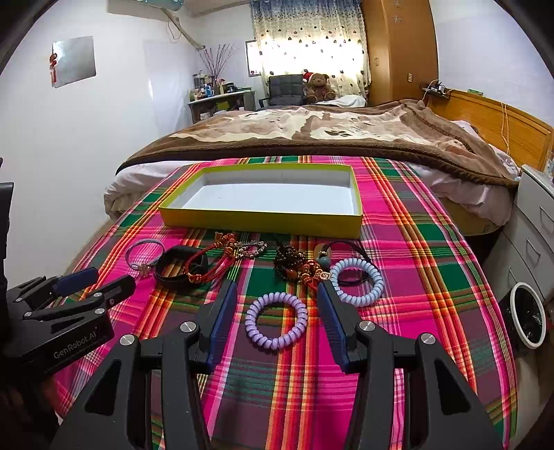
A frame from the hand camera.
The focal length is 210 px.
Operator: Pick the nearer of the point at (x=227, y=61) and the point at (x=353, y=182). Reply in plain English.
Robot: The point at (x=353, y=182) is in front.
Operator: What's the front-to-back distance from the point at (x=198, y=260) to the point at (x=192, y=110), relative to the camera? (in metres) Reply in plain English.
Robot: It's 1.948m farther away.
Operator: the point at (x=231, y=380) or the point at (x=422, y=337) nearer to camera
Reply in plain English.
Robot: The nearer one is the point at (x=422, y=337).
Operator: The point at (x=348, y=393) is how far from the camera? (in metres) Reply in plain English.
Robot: Around 0.112m.
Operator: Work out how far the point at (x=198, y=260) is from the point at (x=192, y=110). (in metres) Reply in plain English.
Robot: Close to 2.645m.
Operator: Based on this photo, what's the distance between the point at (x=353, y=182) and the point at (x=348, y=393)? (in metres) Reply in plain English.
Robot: Roughly 0.275m.
